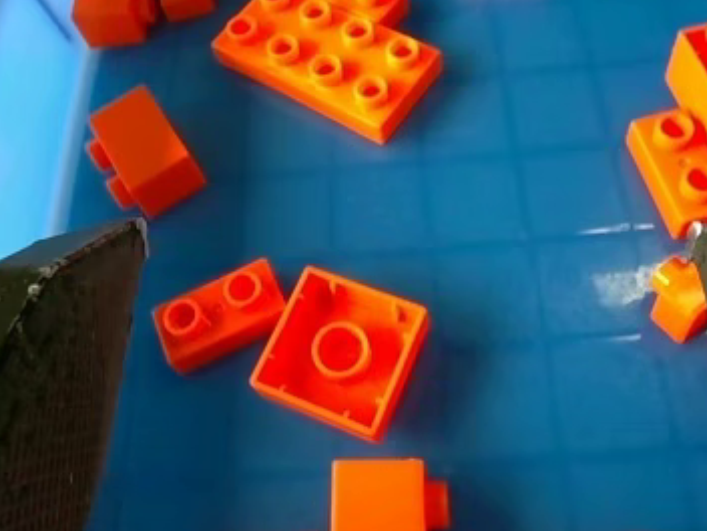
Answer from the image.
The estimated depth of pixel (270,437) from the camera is 176 mm.
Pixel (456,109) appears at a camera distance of 206 mm.
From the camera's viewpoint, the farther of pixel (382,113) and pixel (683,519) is pixel (382,113).
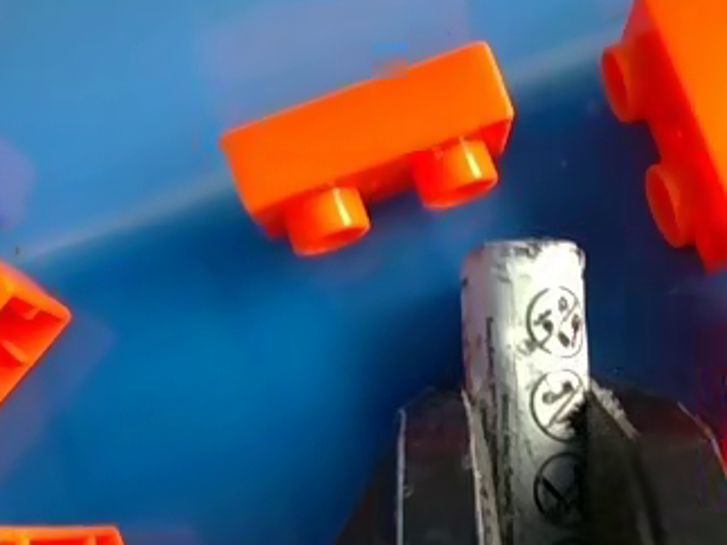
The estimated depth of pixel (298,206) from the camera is 110 mm.
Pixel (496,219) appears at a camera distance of 120 mm.
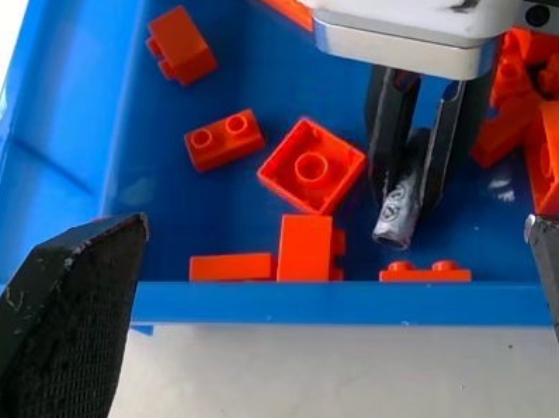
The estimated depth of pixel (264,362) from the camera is 194 mm.
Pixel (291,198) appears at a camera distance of 197 mm.
